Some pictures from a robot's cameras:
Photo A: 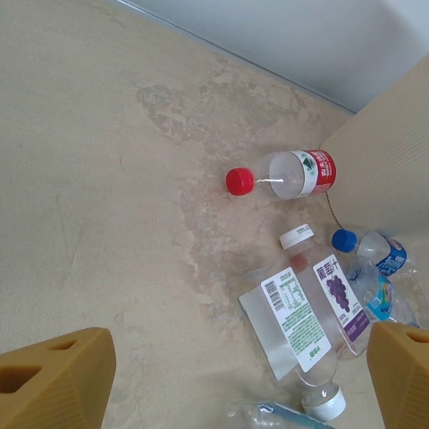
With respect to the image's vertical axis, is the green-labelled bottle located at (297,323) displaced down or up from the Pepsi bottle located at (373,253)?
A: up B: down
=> B
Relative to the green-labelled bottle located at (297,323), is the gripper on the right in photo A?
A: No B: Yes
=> A
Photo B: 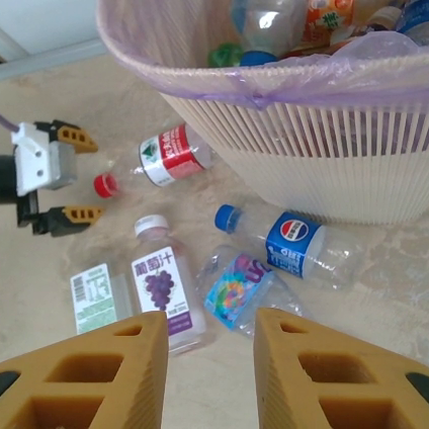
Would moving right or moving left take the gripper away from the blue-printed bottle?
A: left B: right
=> A
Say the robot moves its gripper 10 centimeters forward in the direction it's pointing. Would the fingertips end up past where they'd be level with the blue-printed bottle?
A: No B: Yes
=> A
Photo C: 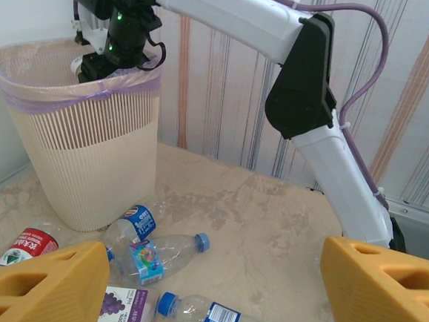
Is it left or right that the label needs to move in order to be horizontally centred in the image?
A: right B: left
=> A
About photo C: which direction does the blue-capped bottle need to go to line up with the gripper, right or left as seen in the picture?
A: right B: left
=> A
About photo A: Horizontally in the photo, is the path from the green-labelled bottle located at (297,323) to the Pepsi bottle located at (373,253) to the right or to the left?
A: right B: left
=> A
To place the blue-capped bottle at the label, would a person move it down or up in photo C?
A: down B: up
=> B
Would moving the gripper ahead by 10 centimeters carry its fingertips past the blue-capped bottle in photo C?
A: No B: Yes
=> A
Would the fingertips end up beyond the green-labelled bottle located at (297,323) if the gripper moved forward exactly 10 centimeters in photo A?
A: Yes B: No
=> B
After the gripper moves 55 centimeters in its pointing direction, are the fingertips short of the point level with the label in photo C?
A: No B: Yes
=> A
